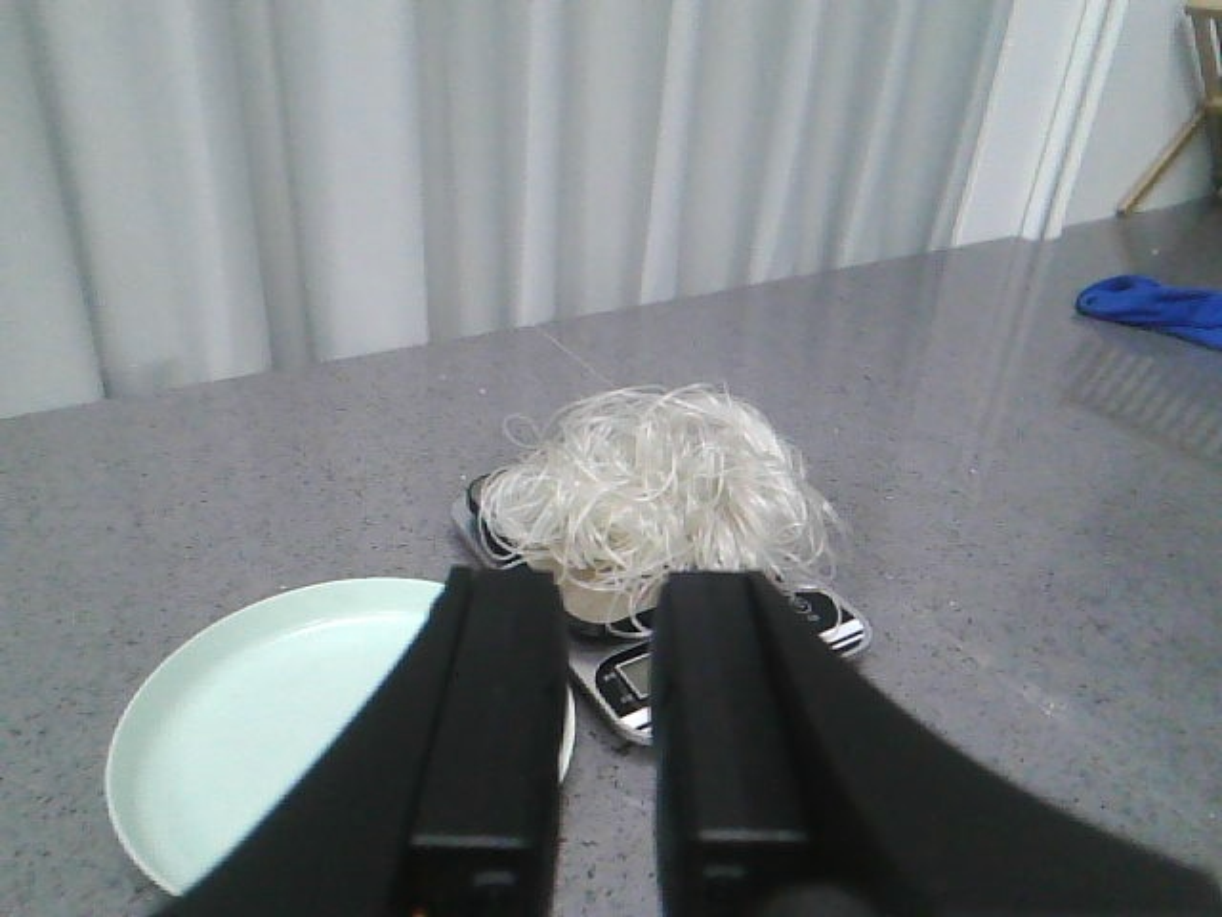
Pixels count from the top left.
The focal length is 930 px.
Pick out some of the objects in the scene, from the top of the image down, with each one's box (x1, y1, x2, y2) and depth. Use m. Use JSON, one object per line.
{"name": "white curtain", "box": [0, 0, 1010, 416], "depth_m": 0.638}
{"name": "blue cloth", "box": [1077, 275, 1222, 350], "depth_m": 0.911}
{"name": "digital kitchen scale", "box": [451, 495, 873, 745], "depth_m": 0.423}
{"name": "light green plate", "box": [105, 579, 443, 894], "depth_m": 0.403}

